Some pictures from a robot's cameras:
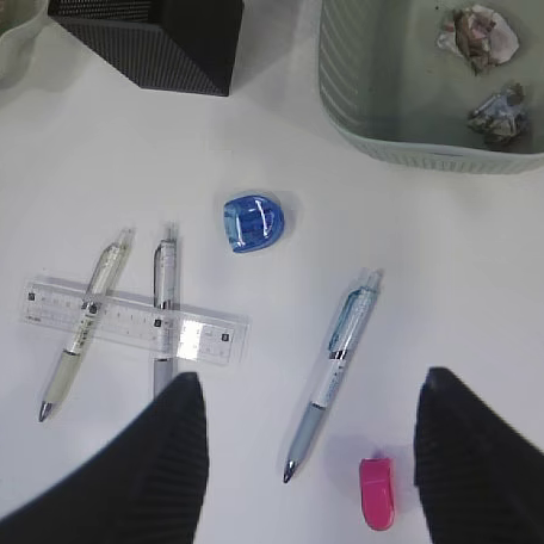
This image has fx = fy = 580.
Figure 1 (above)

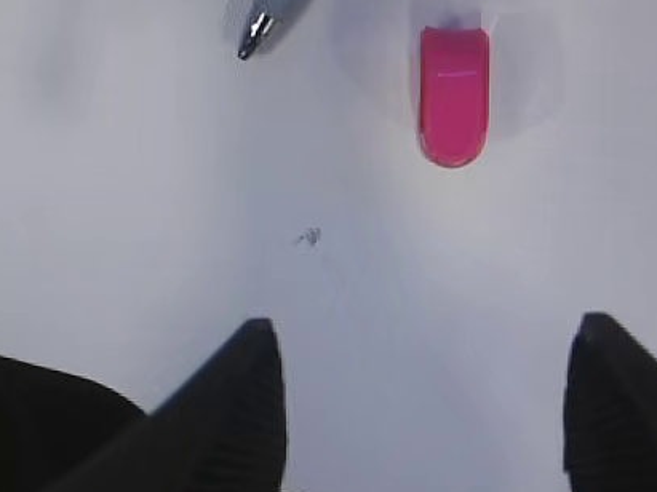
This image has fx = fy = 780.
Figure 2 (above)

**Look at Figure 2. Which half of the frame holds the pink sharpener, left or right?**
right

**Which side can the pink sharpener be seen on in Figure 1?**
right

